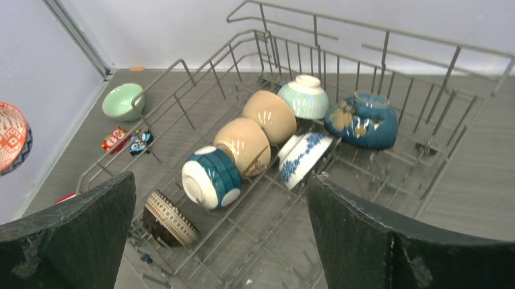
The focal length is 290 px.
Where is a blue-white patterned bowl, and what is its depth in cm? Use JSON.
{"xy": [301, 152], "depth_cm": 47.3}
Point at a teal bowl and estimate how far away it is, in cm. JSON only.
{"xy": [119, 110], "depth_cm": 75.9}
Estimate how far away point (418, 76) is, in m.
0.646
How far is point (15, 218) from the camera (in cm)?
74.3
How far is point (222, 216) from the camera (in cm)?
57.5
